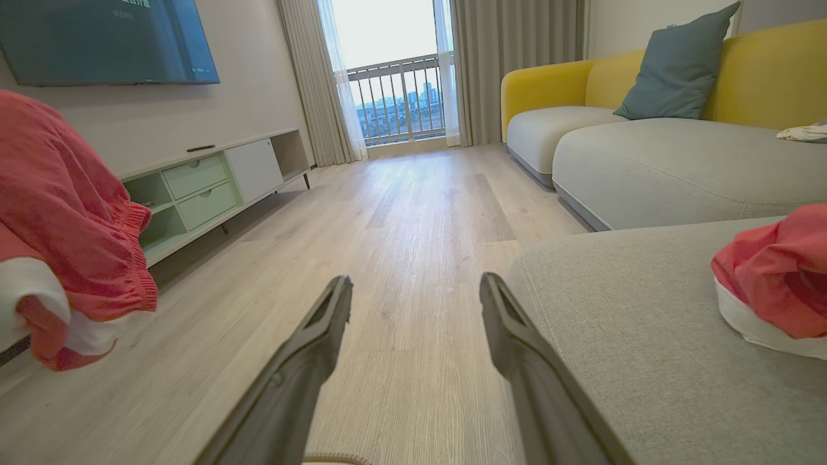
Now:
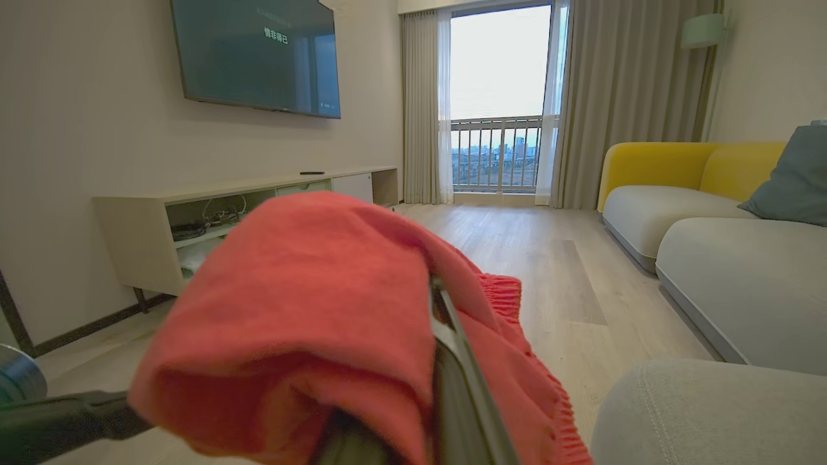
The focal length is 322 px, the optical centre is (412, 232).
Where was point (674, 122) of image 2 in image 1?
[557, 46]
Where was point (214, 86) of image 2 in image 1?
[51, 65]
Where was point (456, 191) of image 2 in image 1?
[369, 145]
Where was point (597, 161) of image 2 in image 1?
[496, 93]
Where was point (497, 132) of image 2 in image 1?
[397, 76]
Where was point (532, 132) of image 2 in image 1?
[431, 72]
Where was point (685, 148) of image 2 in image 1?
[568, 68]
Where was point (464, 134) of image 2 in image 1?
[364, 84]
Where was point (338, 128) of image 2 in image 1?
[220, 94]
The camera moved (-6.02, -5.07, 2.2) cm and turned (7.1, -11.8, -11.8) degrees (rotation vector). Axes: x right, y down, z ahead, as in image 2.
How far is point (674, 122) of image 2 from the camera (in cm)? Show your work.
Match in image 1: (557, 46)
Lens distortion: small
With the camera's turn undone = (557, 46) rotated by (-7.1, 11.8, 11.8) degrees = (669, 117)
Parallax in x = 669 - 674 = -5 px, too small to triangulate
Depth ≈ 298.7 cm
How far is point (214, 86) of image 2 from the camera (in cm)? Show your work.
Match in image 1: (51, 65)
Lens distortion: too large to triangulate
Depth ≈ 150.3 cm
